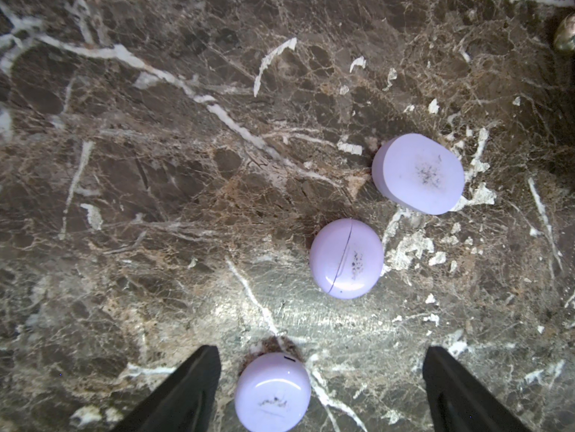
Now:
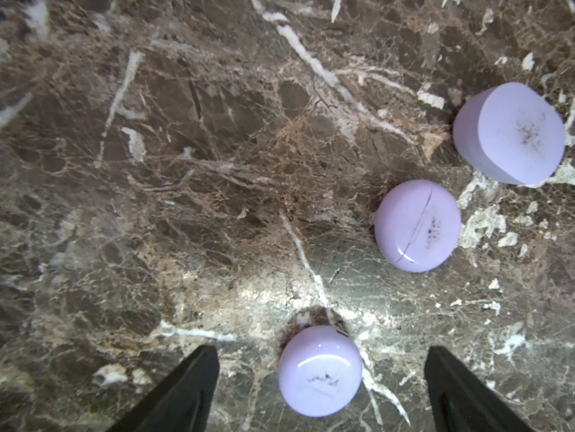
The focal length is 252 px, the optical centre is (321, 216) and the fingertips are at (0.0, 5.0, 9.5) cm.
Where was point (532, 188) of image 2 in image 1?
[454, 212]
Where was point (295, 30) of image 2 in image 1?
[223, 107]
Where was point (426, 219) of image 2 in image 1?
[349, 254]
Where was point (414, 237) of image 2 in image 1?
[340, 270]
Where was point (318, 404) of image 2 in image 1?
[271, 424]
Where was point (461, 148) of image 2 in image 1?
[379, 187]
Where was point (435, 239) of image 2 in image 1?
[359, 270]
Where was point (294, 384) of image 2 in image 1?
[248, 409]
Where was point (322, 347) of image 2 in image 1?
[271, 373]
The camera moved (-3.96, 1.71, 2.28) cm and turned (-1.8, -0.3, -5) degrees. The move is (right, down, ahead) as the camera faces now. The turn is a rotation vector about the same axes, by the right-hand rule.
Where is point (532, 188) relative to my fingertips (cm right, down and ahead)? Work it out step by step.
Match in image 1: (454, 212)
Lens distortion: small
Without the rotation = (454, 212) rotated by (1.8, 0.3, 5) degrees = (456, 216)
Parallax in x = 456 - 532 = -76 px
Pixels from centre = 456 - 321 = 135 px
Depth = (focal length * move right - pixels from centre * move ahead) / parallax = (252 * (-3.96) - 135 * 2.28) / (-76) = (-997.92 - 307.8) / (-76) = -1305.72 / (-76) = 17.2 cm
Right of the camera = (x - centre x) * depth / focal length = (532 - 321) * 17.2 / 252 = 14.4 cm
Down from the camera = (y - centre y) * depth / focal length = (188 - 216) * 17.2 / 252 = -1.9 cm
Offset = (right, down, depth) - fingertips = (14.4, -1.9, 17.2) - (0.0, 5.0, 9.5) = (14.4, -6.9, 7.7) cm
Between the fingers? no
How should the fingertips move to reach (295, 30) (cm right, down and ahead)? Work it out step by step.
Match in image 1: (223, 107)
Lens distortion: small
Without the rotation = (223, 107) rotated by (1.8, 0.3, 5) degrees = (233, 89)
Parallax in x = 233 - 295 = -62 px
Pixels from centre = 233 - 321 = -88 px
Depth = (focal length * move right - pixels from centre * move ahead) / parallax = (252 * (-3.96) - (-88) * 2.28) / (-62) = (-997.92 - (-200.64)) / (-62) = -797.28 / (-62) = 12.9 cm
Right of the camera ~ -1.3 cm
Down from the camera ~ -8.9 cm
Offset = (right, down, depth) - fingertips = (-1.3, -8.9, 12.9) - (0.0, 5.0, 9.5) = (-1.3, -13.9, 3.4) cm
Between the fingers? no
